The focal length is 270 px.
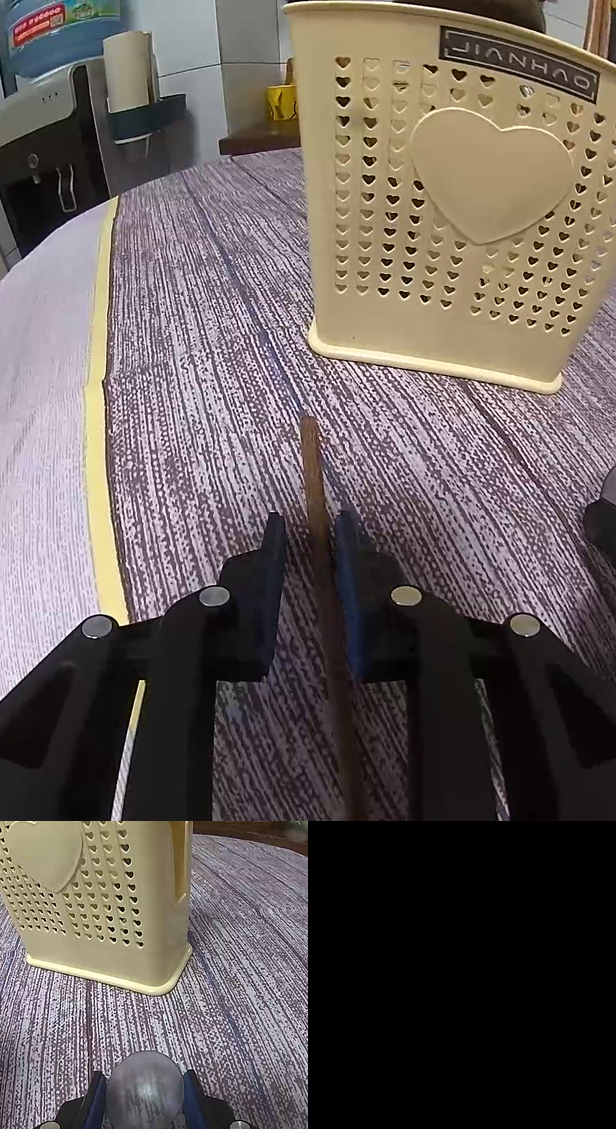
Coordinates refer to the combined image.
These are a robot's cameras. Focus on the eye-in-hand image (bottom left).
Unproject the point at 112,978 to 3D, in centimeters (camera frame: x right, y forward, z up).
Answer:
(-2.9, 18.1, -0.2)

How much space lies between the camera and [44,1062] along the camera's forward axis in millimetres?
137

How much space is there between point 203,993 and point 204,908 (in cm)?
12.2

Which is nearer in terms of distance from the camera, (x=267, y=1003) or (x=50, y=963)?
(x=267, y=1003)

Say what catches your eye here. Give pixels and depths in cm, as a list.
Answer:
- cream perforated utensil holder (91, 860): 12.3 cm
- metal spoon (144, 1103): 10.4 cm

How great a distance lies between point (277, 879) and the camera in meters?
0.328

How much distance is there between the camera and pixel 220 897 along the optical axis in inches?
10.78

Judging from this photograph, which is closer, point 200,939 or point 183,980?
point 183,980

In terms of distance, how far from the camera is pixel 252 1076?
124 millimetres

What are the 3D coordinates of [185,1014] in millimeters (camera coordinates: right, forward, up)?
(19, 159, -23)

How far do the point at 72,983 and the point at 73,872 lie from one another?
8.5cm

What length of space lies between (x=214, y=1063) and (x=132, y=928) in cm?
8.5

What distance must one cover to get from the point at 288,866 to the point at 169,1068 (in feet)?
1.356

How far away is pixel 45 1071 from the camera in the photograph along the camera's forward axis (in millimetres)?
132

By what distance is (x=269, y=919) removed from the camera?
240mm

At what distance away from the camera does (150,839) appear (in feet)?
0.353

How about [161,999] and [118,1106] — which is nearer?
[118,1106]

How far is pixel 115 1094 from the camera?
10.8 cm
